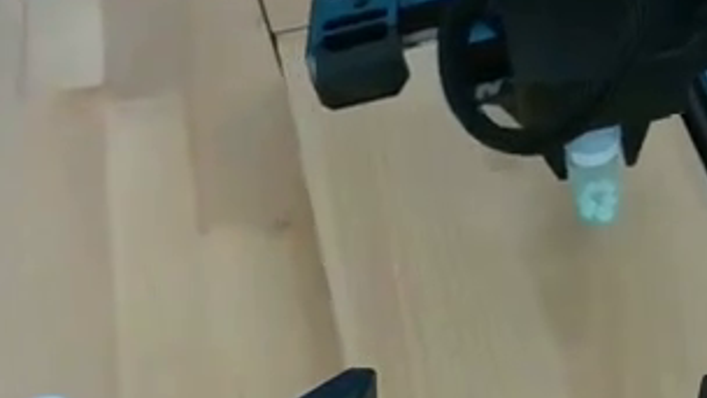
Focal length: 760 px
closest to lens, the spot at pixel (261, 340) or the spot at pixel (212, 138) = the spot at pixel (261, 340)
farther from viewpoint the spot at pixel (61, 247) vs the spot at pixel (591, 87) = the spot at pixel (61, 247)
less depth (the spot at pixel (205, 1) vs the spot at pixel (563, 240)) = the spot at pixel (563, 240)
